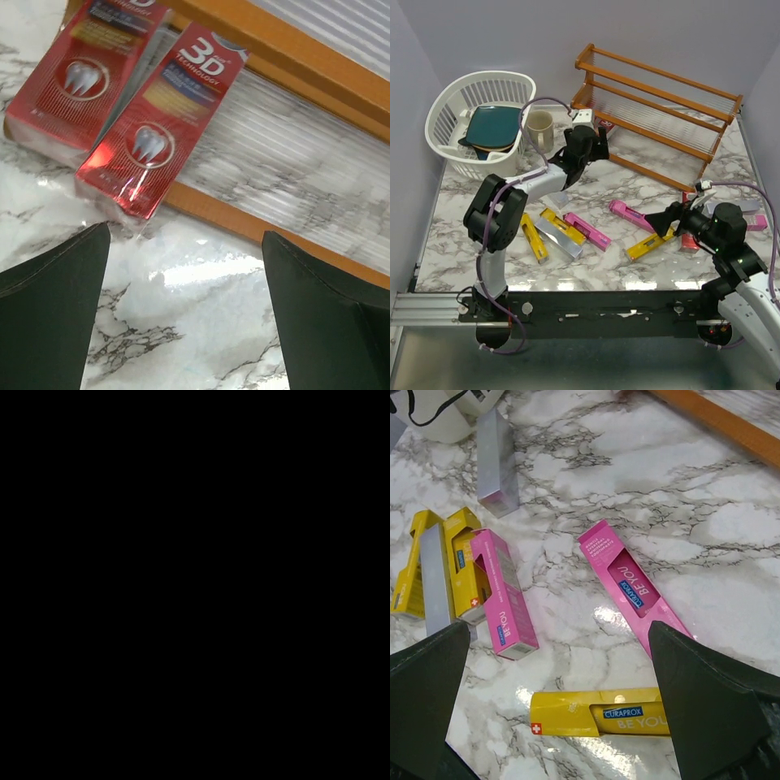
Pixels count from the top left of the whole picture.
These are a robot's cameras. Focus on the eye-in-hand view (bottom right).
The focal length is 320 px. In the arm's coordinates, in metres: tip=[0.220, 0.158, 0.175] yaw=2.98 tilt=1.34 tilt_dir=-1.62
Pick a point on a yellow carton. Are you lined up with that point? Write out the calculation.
Yellow carton: at (600, 713)
Going straight down, the gripper lands at: (646, 678)
Error right in the picture ≈ -0.032 m
Error up in the picture ≈ -0.028 m
Picture right, in the arm's axes = (cos(yaw), sin(yaw)) = (cos(2.98), sin(2.98)) = (-0.987, 0.161)
Picture up, in the arm's axes = (-sin(yaw), cos(yaw)) = (-0.161, -0.987)
Move = error right * picture right + error up * picture up = -0.032 * (-0.987, 0.161) + (-0.028) * (-0.161, -0.987) = (0.036, 0.022) m
New position = tip + move = (0.220, 0.158) + (0.036, 0.022) = (0.256, 0.180) m
Distance to move = sqrt(0.036^2 + 0.022^2) = 0.042 m
Lined up (within 0.02 m)? 0.042 >= 0.02, so no
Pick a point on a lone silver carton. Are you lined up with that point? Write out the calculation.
Lone silver carton: at (496, 463)
Going straight down, the gripper lands at: (646, 678)
Error right in the picture ≈ -0.154 m
Error up in the picture ≈ 0.284 m
Picture right, in the arm's axes = (cos(yaw), sin(yaw)) = (cos(2.98), sin(2.98)) = (-0.987, 0.161)
Picture up, in the arm's axes = (-sin(yaw), cos(yaw)) = (-0.161, -0.987)
Move = error right * picture right + error up * picture up = -0.154 * (-0.987, 0.161) + 0.284 * (-0.161, -0.987) = (0.106, -0.305) m
New position = tip + move = (0.220, 0.158) + (0.106, -0.305) = (0.326, -0.147) m
Distance to move = sqrt(0.106^2 + (-0.305)^2) = 0.323 m
Lined up (within 0.02 m)? 0.323 >= 0.02, so no
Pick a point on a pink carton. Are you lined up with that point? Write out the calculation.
Pink carton: at (633, 585)
Going straight down, the gripper lands at: (646, 678)
Error right in the picture ≈ 0.004 m
Error up in the picture ≈ 0.079 m
Picture right, in the arm's axes = (cos(yaw), sin(yaw)) = (cos(2.98), sin(2.98)) = (-0.987, 0.161)
Picture up, in the arm's axes = (-sin(yaw), cos(yaw)) = (-0.161, -0.987)
Move = error right * picture right + error up * picture up = 0.004 * (-0.987, 0.161) + 0.079 * (-0.161, -0.987) = (-0.017, -0.077) m
New position = tip + move = (0.220, 0.158) + (-0.017, -0.077) = (0.203, 0.081) m
Distance to move = sqrt((-0.017)^2 + (-0.077)^2) = 0.079 m
Lined up (within 0.02 m)? 0.079 >= 0.02, so no
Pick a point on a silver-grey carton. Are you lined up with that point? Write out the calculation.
Silver-grey carton: at (438, 581)
Going straight down, the gripper lands at: (646, 678)
Error right in the picture ≈ -0.229 m
Error up in the picture ≈ 0.128 m
Picture right, in the arm's axes = (cos(yaw), sin(yaw)) = (cos(2.98), sin(2.98)) = (-0.987, 0.161)
Picture up, in the arm's axes = (-sin(yaw), cos(yaw)) = (-0.161, -0.987)
Move = error right * picture right + error up * picture up = -0.229 * (-0.987, 0.161) + 0.128 * (-0.161, -0.987) = (0.205, -0.163) m
New position = tip + move = (0.220, 0.158) + (0.205, -0.163) = (0.425, -0.005) m
Distance to move = sqrt(0.205^2 + (-0.163)^2) = 0.262 m
Lined up (within 0.02 m)? 0.262 >= 0.02, so no
